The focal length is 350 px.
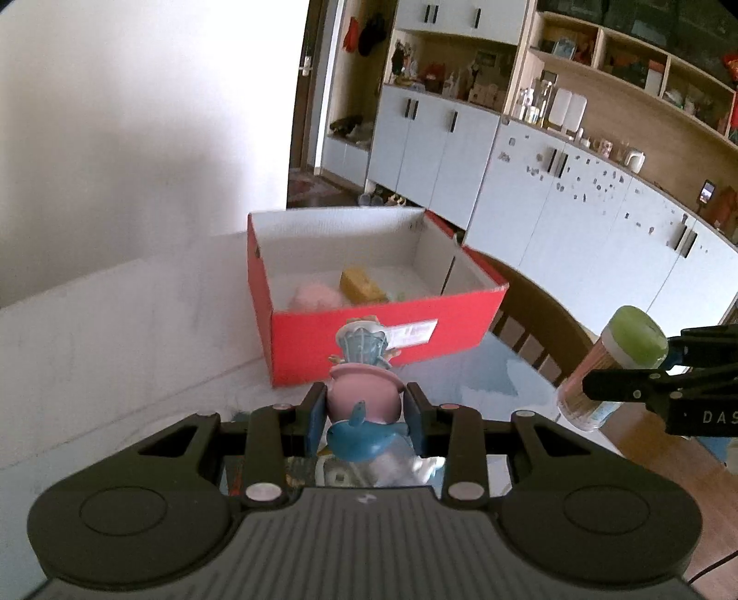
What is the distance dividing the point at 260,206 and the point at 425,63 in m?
1.903

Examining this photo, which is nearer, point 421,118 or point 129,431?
point 129,431

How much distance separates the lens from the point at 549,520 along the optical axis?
4.5cm

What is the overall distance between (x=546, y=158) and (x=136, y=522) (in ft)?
6.599

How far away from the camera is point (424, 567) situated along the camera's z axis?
4.0 centimetres

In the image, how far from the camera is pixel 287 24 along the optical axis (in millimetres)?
882

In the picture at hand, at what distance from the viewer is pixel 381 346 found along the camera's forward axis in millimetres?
160

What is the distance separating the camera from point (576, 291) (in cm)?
168.3

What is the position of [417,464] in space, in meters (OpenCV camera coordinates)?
(0.047, 0.139, 0.282)

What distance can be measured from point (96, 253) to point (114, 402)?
967 millimetres

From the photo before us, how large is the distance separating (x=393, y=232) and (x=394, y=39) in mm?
2307

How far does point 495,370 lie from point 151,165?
114.7 cm

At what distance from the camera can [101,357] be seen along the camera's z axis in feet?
1.076

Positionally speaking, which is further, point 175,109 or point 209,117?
point 209,117

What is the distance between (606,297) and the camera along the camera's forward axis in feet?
5.093

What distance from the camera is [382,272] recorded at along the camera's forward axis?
55.5cm

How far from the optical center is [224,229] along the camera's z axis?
1269 millimetres

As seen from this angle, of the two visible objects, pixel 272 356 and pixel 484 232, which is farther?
pixel 484 232

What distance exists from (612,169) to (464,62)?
4.435ft

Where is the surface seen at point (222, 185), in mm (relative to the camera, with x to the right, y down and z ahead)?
(-530, -452, 1149)

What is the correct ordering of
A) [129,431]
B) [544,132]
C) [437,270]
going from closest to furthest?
[129,431] < [437,270] < [544,132]

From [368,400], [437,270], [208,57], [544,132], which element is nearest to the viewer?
[368,400]

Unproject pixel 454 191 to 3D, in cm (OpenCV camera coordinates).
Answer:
(58.1, -75.1, 208.9)
